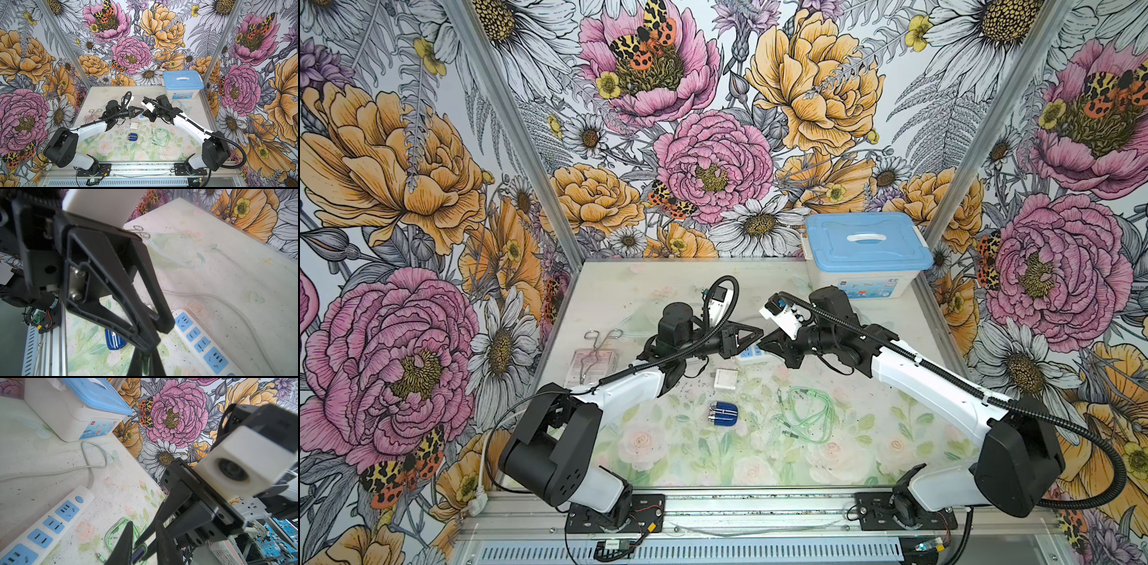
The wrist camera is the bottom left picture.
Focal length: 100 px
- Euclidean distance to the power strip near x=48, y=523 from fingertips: 218 mm
